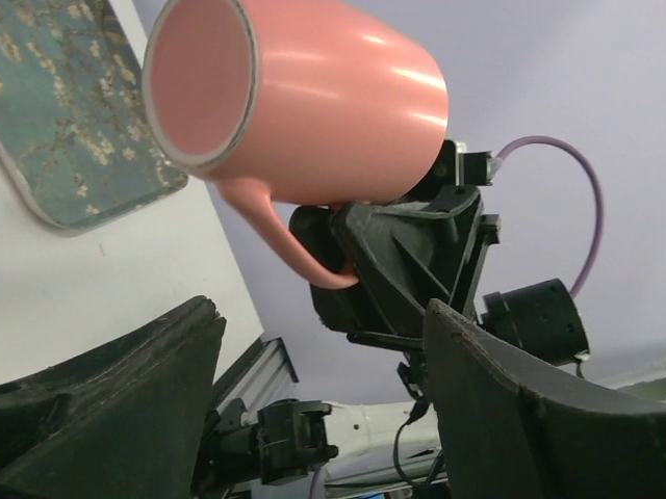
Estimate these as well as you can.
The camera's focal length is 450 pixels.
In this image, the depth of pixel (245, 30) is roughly 13.1 cm.
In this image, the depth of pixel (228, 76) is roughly 13.5 cm.
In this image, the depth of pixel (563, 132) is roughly 72.3 cm.
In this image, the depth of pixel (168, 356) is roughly 10.4 cm.
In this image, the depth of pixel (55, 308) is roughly 40.6 cm.
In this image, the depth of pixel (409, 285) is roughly 21.7 cm.
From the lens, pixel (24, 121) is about 43.7 cm away.
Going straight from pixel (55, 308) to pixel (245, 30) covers 37.5 cm.
